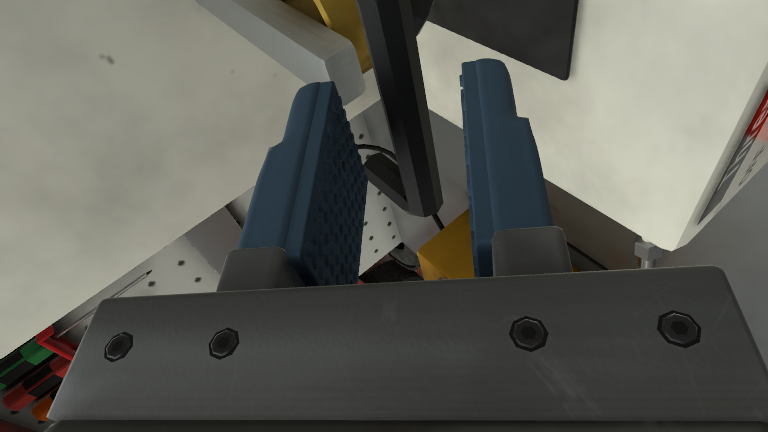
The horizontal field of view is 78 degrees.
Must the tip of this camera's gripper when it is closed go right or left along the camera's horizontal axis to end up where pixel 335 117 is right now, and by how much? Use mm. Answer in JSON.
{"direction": "left", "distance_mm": 19}

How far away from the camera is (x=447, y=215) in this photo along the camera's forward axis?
2.486ft

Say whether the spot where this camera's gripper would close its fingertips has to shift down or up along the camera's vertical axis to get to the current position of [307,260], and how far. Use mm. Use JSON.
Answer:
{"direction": "down", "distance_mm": 32}

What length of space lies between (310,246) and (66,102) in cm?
20.6

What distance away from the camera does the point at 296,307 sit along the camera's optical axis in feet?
0.232

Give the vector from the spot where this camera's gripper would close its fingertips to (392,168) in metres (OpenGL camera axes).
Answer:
(-0.004, -0.007, -0.040)

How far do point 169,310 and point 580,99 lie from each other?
203mm

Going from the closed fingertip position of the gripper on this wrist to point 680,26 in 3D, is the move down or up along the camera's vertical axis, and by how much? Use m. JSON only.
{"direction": "up", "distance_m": 0.041}

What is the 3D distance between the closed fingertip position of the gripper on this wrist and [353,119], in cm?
66.0

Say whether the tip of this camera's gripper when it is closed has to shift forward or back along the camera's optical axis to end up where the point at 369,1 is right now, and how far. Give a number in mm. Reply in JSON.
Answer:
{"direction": "back", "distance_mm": 30}

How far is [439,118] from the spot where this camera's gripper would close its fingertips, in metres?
0.471

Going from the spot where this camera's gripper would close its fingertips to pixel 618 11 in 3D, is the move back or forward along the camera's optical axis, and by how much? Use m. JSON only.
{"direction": "forward", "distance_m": 0.048}

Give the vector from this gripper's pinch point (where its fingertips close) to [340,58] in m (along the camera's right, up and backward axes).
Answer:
(-0.020, 0.024, -0.013)

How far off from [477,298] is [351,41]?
0.391ft

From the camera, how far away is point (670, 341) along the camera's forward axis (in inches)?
2.25

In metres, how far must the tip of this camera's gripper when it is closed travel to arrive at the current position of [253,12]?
0.082

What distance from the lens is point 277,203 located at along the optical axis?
9.4cm

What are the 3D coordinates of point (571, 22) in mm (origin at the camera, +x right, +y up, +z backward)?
(76, 79, -193)

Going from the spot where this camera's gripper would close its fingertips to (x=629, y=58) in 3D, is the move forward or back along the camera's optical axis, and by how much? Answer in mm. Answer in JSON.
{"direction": "forward", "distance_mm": 57}

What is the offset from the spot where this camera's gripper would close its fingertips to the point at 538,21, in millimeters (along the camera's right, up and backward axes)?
(60, 60, -76)
